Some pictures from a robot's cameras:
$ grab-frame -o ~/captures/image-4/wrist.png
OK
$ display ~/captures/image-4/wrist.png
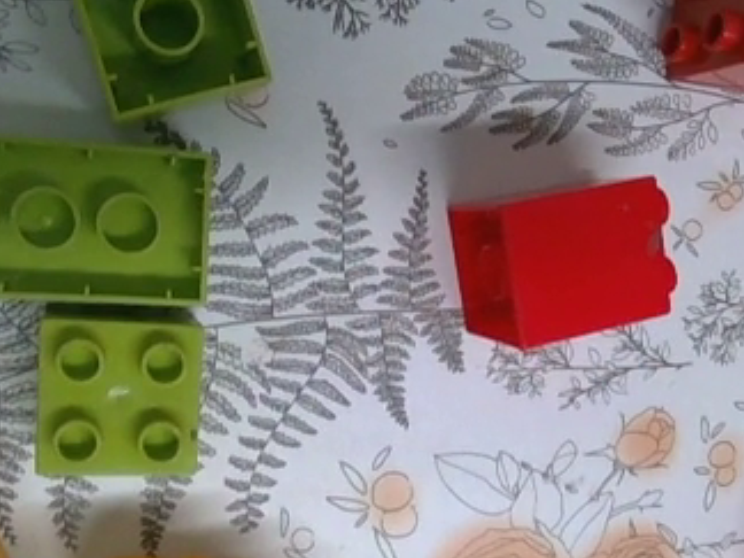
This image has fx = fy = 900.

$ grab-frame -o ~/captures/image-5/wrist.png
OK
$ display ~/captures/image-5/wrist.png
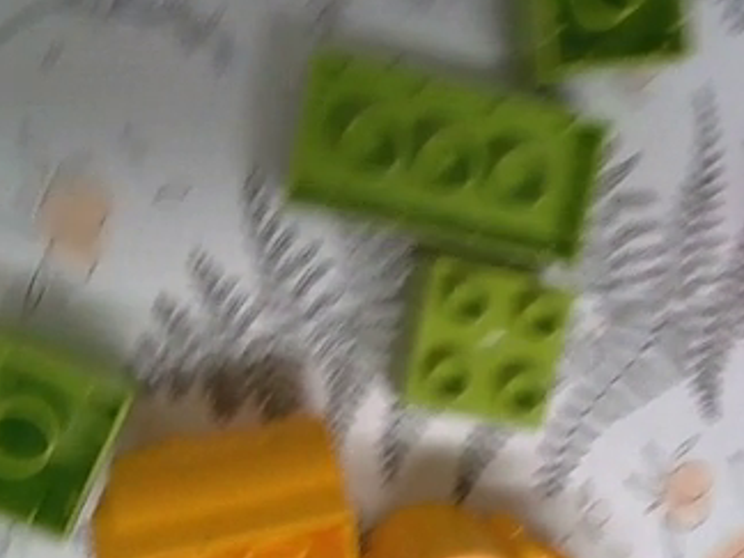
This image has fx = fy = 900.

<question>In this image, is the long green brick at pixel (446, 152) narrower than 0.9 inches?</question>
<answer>no</answer>
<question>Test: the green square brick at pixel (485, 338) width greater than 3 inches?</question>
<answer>no</answer>
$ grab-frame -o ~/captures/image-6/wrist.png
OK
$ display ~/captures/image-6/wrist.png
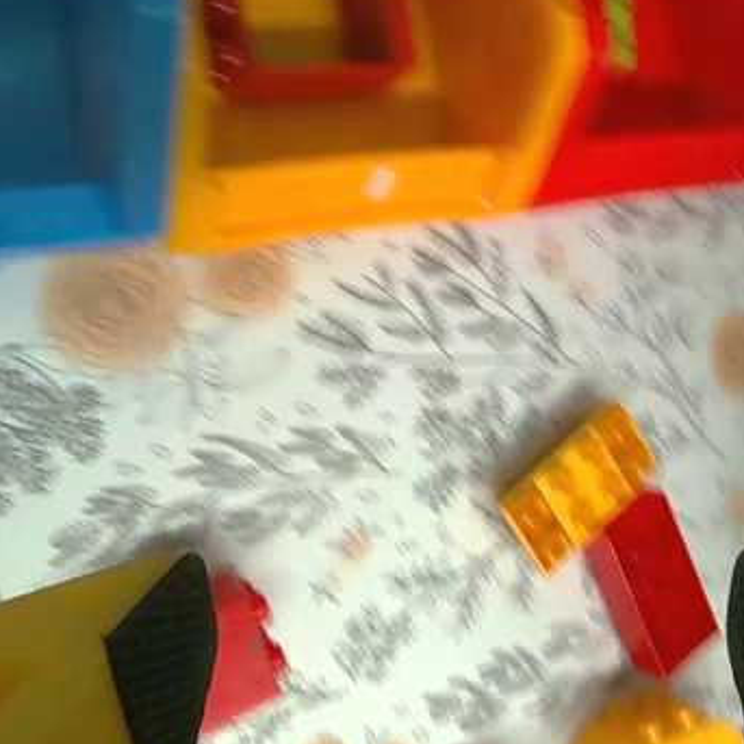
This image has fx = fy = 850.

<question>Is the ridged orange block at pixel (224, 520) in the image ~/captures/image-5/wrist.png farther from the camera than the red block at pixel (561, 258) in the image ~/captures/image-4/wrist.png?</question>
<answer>no</answer>
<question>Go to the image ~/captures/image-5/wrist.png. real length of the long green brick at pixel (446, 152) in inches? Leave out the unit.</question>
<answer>2.5</answer>
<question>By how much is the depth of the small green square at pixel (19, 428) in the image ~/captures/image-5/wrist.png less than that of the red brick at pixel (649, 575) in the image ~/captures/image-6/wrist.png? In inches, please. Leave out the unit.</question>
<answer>5.8</answer>
